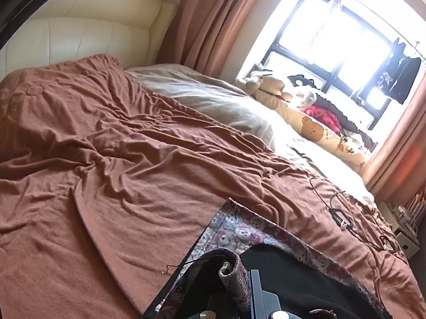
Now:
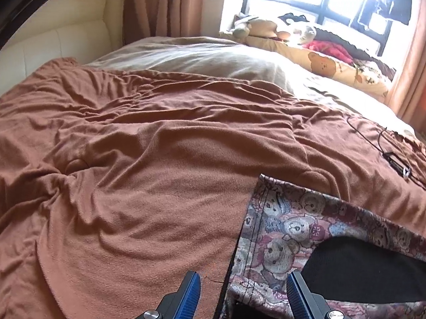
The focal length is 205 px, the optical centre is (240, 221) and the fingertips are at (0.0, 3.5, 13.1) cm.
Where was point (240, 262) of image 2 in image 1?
[204, 239]
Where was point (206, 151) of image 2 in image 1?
[199, 174]
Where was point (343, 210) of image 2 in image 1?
[277, 232]
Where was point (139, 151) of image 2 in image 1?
[157, 160]
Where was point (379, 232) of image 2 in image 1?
[301, 252]
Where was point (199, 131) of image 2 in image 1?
[198, 161]
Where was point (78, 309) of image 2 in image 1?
[99, 235]
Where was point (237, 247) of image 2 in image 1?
[204, 231]
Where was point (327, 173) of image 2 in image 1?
[273, 208]
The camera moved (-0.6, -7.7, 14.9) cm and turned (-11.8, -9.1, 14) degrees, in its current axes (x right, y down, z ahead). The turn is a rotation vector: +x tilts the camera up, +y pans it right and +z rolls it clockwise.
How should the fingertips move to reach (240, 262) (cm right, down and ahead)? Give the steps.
Same point in image 1: (204, 239)
Lens distortion: small
With the camera's turn undone = (204, 239) rotated by (11.8, 9.1, -14) degrees = (237, 201)
Shift in y = 201 − 262 = -61 px
Pixels from centre = 201 − 221 = -20 px
Depth = (focal length × move down − pixels from centre × move ahead) ÷ shift = (205 × (-7.7) − (-20) × 14.9) ÷ (-61) = (-1578.5 − (-298)) ÷ (-61) = -1280.5 ÷ (-61) = 21.0 cm
Right of the camera = (x − centre x) × depth ÷ focal length = (240 − 240) × 21.0 ÷ 205 = 0.0 cm
Down from the camera = (y − centre y) × depth ÷ focal length = (262 − 221) × 21.0 ÷ 205 = 4.2 cm
Offset = (right, down, depth) − fingertips = (0.0, 4.2, 21.0) − (0.0, 3.5, 13.1) = (0.0, 0.7, 7.9) cm
Would the fingertips close on that exact spot? no
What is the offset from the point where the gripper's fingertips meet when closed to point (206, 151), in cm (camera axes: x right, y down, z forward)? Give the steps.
Same point in image 1: (199, 174)
Lens distortion: too large to triangulate
Estimated depth ≈ 28.9 cm
Right of the camera ≈ -5.1 cm
Down from the camera ≈ -10.4 cm
Offset = (right, down, depth) − fingertips = (-5.1, -10.4, 28.9) − (0.0, 3.5, 13.1) = (-5.1, -13.9, 15.8) cm
Would the fingertips close on that exact spot? no
